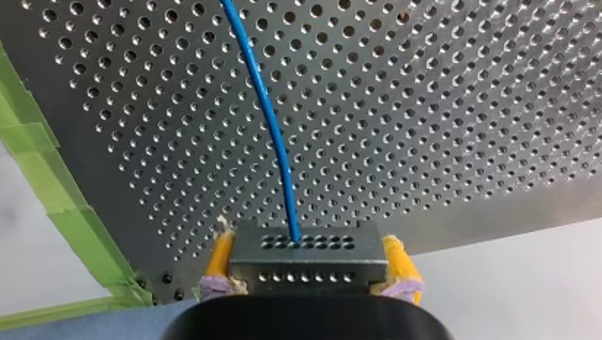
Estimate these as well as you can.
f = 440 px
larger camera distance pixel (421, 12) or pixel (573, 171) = pixel (573, 171)
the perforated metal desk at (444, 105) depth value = 0.370 meters
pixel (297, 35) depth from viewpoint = 0.327 meters
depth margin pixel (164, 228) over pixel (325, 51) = 0.094 meters
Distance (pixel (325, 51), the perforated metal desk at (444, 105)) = 0.113 meters
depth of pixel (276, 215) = 0.429 meters
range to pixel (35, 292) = 0.479 meters
